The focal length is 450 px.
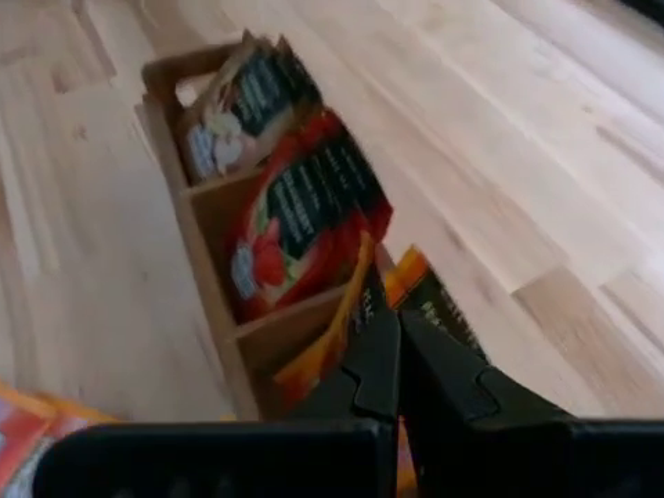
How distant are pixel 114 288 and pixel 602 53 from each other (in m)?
0.385

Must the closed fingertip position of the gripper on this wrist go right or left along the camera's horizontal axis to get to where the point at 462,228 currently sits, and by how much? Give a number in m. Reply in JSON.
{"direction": "right", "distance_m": 0.058}

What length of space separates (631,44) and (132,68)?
0.394 m

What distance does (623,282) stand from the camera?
23.0 centimetres

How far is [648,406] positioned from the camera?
195mm

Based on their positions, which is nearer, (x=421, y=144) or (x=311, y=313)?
(x=311, y=313)

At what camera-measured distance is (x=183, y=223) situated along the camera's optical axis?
0.678 ft

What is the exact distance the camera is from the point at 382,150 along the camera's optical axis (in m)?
0.291

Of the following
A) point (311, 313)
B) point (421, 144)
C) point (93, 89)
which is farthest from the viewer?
point (93, 89)

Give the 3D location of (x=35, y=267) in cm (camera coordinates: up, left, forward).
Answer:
(-1.0, 16.1, 25.4)

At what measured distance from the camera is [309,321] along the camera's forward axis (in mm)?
184

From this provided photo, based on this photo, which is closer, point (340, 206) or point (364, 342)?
point (364, 342)

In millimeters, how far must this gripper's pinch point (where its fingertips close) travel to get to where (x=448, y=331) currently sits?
50

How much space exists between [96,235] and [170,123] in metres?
0.077

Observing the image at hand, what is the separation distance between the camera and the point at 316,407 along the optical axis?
0.200ft

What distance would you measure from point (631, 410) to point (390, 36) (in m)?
0.310

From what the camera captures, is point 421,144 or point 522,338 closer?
point 522,338

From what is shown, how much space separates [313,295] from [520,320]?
111 mm

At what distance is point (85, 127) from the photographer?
1.029ft

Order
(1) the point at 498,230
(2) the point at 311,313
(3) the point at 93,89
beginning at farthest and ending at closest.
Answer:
(3) the point at 93,89 → (1) the point at 498,230 → (2) the point at 311,313

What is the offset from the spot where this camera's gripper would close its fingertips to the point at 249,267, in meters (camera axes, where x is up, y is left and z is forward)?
(0.010, 0.055, 0.102)

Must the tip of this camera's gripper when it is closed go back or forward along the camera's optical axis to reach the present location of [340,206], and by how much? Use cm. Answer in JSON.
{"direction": "forward", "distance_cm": 7.1}

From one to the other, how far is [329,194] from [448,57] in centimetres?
22.3

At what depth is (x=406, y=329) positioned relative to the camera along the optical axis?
0.090 metres

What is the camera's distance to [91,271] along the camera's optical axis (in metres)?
0.250

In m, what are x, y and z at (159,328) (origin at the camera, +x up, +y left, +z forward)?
(-0.040, 0.086, 0.230)

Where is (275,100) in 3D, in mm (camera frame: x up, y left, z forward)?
(71, 26, 217)
